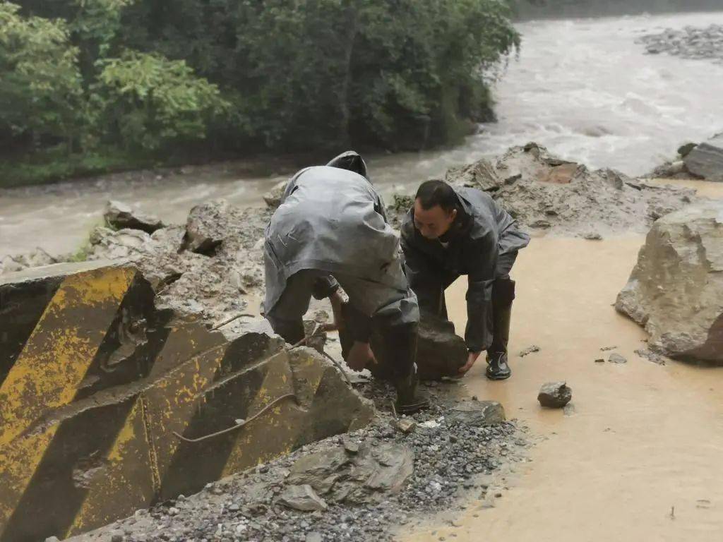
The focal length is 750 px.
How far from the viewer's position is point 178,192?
1247cm

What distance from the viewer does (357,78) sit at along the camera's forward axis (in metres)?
13.7

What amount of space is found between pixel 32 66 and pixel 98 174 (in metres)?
2.07

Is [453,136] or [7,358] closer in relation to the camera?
[7,358]

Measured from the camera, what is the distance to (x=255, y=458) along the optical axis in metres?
2.97

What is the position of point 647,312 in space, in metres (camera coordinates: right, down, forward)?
(2.00, 0.29, 5.22)

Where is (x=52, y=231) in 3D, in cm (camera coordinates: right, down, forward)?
(-428, -54, 1038)

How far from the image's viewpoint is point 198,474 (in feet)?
9.28

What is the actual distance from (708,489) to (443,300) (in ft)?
6.51

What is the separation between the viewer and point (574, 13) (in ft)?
90.7

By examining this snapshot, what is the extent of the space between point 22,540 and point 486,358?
9.72 feet

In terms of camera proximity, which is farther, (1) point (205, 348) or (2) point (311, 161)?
(2) point (311, 161)

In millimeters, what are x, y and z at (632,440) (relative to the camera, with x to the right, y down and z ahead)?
(1276, 798, 3520)

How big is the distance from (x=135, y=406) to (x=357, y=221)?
117 cm

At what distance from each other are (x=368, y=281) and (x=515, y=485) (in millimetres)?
1084

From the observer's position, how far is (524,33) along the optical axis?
2369cm

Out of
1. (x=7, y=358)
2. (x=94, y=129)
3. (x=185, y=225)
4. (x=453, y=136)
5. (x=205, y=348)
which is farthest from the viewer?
(x=453, y=136)

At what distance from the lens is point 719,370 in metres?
4.51

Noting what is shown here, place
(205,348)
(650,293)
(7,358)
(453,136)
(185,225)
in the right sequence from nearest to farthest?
(7,358)
(205,348)
(650,293)
(185,225)
(453,136)

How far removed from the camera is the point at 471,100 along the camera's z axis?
16.7 meters

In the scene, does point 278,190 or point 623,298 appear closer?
point 623,298

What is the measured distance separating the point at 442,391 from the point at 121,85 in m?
10.2

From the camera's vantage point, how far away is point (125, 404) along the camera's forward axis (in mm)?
2611
